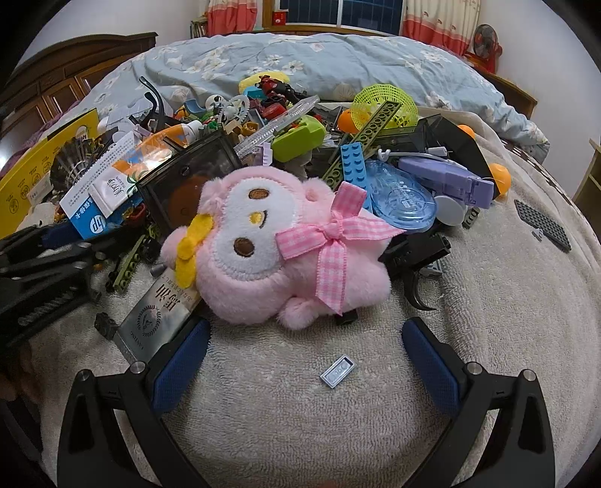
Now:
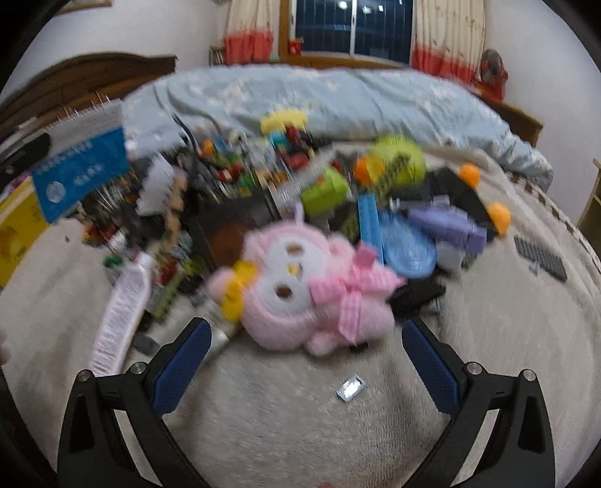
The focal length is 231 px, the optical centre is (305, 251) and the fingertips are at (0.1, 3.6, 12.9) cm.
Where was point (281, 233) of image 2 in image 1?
[243, 177]
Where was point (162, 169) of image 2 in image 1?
[127, 132]
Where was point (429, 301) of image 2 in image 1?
[428, 264]
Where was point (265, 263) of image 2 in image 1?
[223, 214]
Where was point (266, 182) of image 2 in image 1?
[233, 131]
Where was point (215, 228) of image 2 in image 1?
[172, 186]
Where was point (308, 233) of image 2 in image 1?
[277, 175]
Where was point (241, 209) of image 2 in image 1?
[204, 163]
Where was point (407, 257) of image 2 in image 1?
[401, 209]
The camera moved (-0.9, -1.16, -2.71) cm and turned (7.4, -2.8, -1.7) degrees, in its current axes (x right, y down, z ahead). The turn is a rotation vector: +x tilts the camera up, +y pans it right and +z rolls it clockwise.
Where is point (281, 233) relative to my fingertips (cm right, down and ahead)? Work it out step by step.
Same point in image 1: (243, 177)
Lens distortion: too large to triangulate
Depth ≈ 13.5 cm
Right of the camera = (x − centre x) × depth ÷ focal length = (281 − 305) × 13.5 ÷ 231 = -1.4 cm
Down from the camera = (y − centre y) × depth ÷ focal length = (233 − 251) × 13.5 ÷ 231 = -1.1 cm
Offset = (right, down, depth) − fingertips = (-1.4, -1.1, 13.5) − (0.1, 3.6, 12.9) = (-1.5, -4.7, 0.6) cm
Is that point where the fingertips would close? no
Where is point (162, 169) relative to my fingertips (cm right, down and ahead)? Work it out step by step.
Same point in image 1: (127, 132)
Lens distortion: too large to triangulate
Depth ≈ 19.2 cm
Right of the camera ≈ -14.7 cm
Down from the camera ≈ -8.4 cm
Offset = (right, down, depth) − fingertips = (-14.7, -8.4, 19.2) − (0.1, 3.6, 12.9) = (-14.8, -12.0, 6.3) cm
Is that point where the fingertips would close? no
